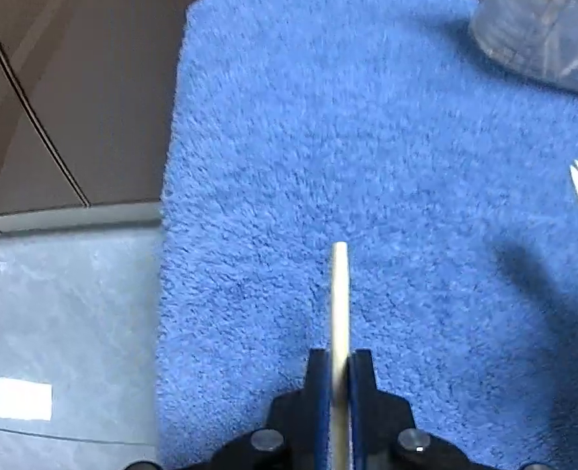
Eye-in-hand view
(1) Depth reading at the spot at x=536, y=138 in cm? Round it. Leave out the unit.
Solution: 23
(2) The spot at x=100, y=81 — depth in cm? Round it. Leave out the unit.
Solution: 40
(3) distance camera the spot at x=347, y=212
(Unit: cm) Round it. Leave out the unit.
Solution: 20
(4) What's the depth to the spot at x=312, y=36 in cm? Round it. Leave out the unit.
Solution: 26
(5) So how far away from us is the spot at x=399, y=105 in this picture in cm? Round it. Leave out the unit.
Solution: 23
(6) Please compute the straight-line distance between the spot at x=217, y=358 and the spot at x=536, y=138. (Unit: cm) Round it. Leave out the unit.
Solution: 24
